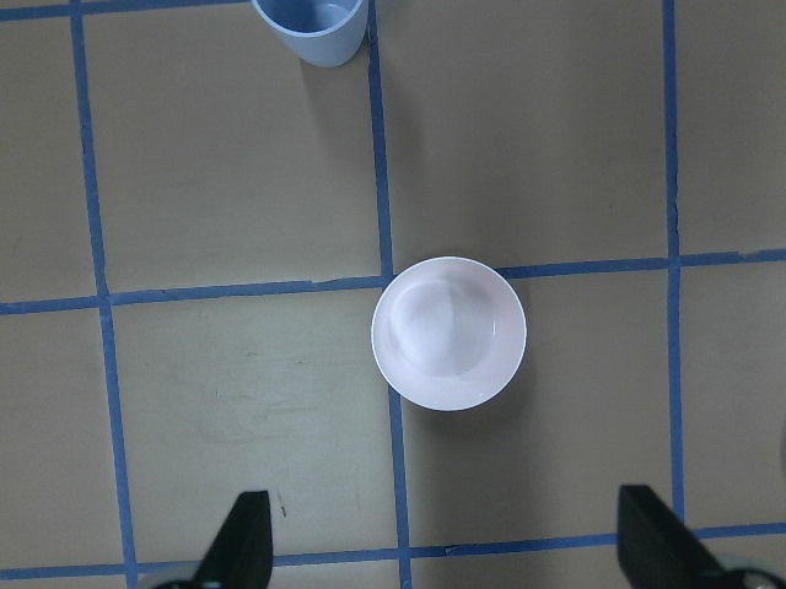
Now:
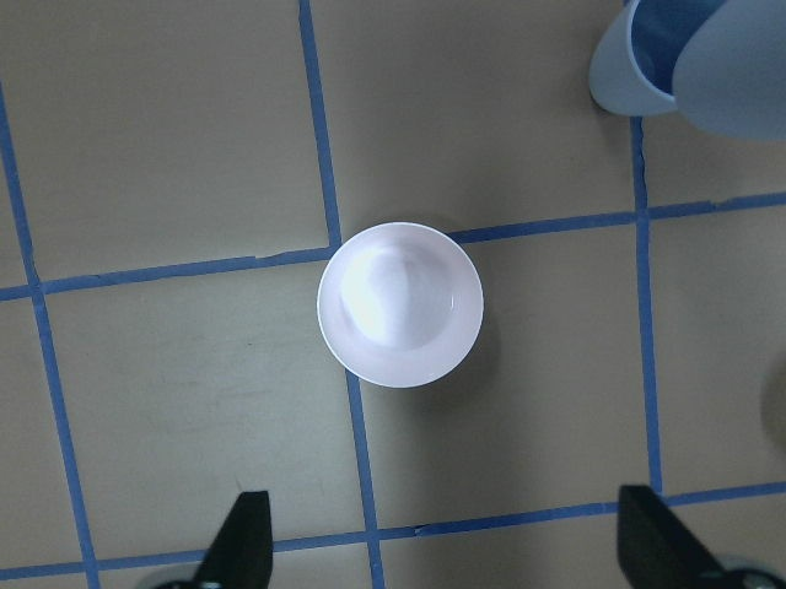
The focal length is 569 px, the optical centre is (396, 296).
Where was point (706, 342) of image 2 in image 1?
[730, 384]
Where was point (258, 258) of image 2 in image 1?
[314, 282]
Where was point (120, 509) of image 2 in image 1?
[165, 515]
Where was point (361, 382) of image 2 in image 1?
[404, 403]
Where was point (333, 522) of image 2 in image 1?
[367, 538]
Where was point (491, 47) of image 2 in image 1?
[542, 101]
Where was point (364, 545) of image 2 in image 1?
[395, 562]
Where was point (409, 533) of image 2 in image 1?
[439, 552]
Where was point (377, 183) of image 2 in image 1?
[430, 219]
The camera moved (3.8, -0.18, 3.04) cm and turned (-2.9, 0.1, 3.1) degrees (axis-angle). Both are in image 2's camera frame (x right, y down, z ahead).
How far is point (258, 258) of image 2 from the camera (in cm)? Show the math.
Same point in image 1: (314, 282)
Lens distortion: small
Without the rotation = (314, 282) rotated by (2.9, -0.1, -3.1) degrees = (311, 258)
Disparity in x = 311 - 258 = 53 px
Pixels from centre = 311 - 396 = -85 px
Depth = (focal length * move right - pixels from centre * move ahead) / disparity = (569 * 3.8 - (-85) * 3.04) / 53 = (2162.2 - (-258.4)) / 53 = 2420.6 / 53 = 45.7 cm
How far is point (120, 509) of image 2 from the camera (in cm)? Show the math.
Same point in image 1: (165, 515)
Lens distortion: small
Without the rotation = (165, 515) rotated by (2.9, -0.1, -3.1) degrees = (179, 495)
Disparity in x = 179 - 120 = 59 px
Pixels from centre = 179 - 396 = -217 px
Depth = (focal length * move right - pixels from centre * move ahead) / disparity = (569 * 3.8 - (-217) * 3.04) / 59 = (2162.2 - (-659.68)) / 59 = 2821.88 / 59 = 47.8 cm
